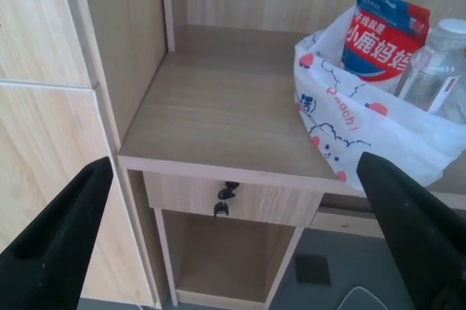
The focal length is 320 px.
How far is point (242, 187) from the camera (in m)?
0.478
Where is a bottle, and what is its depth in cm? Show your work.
Position in the image: (433, 71)
Opposite edges: (417, 51), (462, 73)
Apparent span = √((462 − 417)² + (73 − 51)²) = 50 px
Real span ≈ 5.1 cm
Distance from the camera = focal length × real span / apparent span = 320 × 5.1 / 50 = 32.6 cm
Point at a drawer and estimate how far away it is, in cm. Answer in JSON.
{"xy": [267, 203], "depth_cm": 50.6}
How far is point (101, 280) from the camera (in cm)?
78.8
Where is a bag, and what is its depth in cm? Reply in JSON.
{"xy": [359, 120], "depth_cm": 39.8}
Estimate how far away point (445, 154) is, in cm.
37.0
